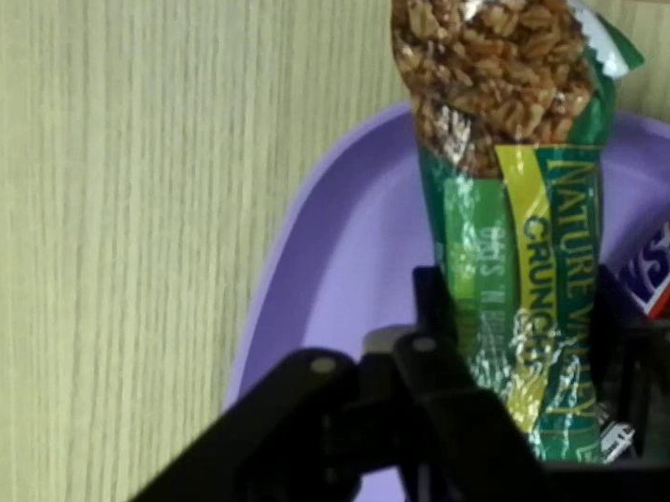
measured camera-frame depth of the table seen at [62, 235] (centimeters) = 24.4
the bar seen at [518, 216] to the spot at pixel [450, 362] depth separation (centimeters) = 2.6
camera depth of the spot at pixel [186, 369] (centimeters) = 24.9
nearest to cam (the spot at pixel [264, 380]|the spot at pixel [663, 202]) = spot at pixel [264, 380]
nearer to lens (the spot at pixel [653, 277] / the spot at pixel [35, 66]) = spot at pixel [653, 277]
